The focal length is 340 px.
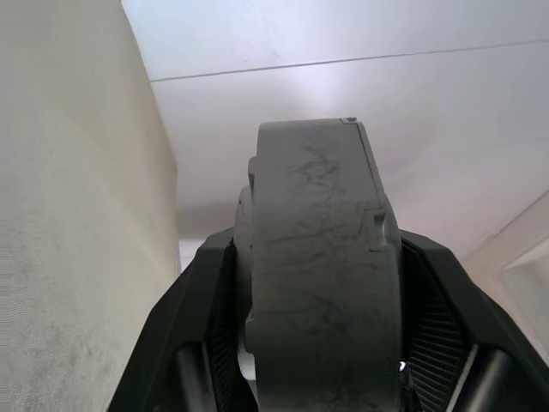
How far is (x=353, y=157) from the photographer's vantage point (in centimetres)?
9.1

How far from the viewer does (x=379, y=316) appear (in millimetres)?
67

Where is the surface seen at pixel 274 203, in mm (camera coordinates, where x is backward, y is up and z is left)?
(-80, 1, 0)

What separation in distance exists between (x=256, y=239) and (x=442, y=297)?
4.0cm

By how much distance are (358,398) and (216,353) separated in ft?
0.10

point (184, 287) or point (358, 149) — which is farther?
point (358, 149)

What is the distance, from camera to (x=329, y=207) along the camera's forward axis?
3.15 inches

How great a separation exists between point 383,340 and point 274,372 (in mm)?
23

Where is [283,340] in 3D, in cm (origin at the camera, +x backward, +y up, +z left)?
(-6.7, -2.7, -0.2)

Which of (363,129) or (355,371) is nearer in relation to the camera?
(355,371)

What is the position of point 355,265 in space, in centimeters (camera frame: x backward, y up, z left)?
(-7.0, -1.2, -1.7)

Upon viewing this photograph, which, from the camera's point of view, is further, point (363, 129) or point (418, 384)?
point (363, 129)

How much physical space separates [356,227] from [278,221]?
1.8cm

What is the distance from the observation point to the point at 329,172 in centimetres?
8.7

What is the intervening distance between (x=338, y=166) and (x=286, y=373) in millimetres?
51

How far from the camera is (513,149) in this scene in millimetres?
824

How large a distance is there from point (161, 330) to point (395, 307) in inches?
1.83

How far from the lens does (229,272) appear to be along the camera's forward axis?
3.13 inches

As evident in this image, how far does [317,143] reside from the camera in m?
0.10

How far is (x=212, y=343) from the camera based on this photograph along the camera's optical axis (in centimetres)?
6.5

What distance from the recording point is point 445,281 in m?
0.07
